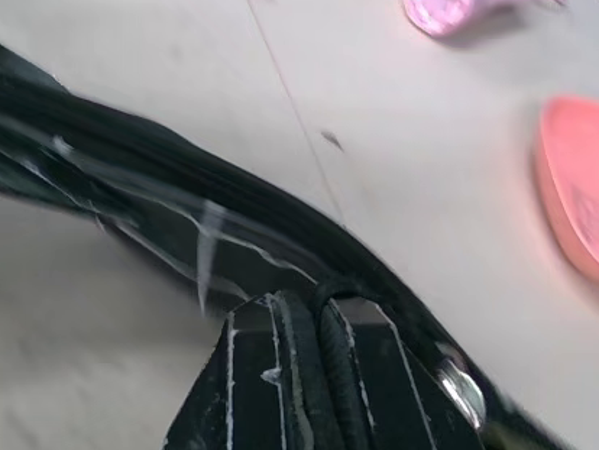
Seen from the camera, of the spot at (530, 240) and the spot at (3, 162) the further one is the spot at (530, 240).
From where the picture was taken, the spot at (142, 235) is about 14.7 centimeters away.
The actual distance between the spot at (3, 162) and the spot at (206, 382) is close to 9.0 centimeters.
Out of the spot at (226, 178) and the spot at (133, 51), the one further from the camera is the spot at (133, 51).
Out of the spot at (229, 25) and the spot at (206, 382), the one further from the camera is the spot at (229, 25).
The segment joining the spot at (229, 25) and the spot at (133, 51) has a length of 7.0 centimeters.
